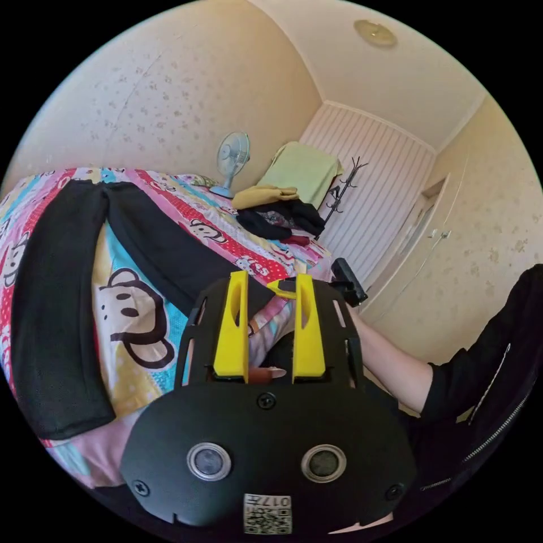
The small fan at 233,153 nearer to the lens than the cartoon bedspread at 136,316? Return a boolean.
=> false
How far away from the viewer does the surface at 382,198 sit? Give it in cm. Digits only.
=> 189.8
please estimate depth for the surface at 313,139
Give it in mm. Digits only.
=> 2086
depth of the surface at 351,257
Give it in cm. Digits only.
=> 230.8
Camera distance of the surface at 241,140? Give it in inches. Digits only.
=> 41.9
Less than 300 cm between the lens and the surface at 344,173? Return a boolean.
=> true
